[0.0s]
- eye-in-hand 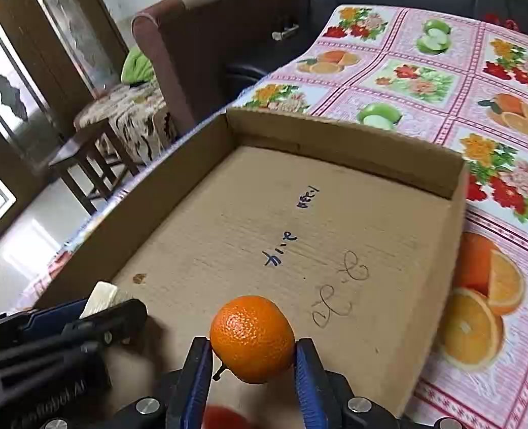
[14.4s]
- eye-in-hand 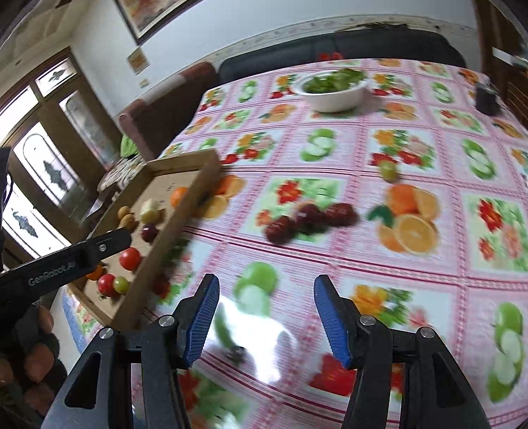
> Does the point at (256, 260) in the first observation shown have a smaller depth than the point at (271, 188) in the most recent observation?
Yes
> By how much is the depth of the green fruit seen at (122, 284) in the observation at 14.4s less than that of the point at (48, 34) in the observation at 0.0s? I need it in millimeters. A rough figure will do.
1755 mm
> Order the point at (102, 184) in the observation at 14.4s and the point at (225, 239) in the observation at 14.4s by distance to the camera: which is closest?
The point at (225, 239) in the observation at 14.4s
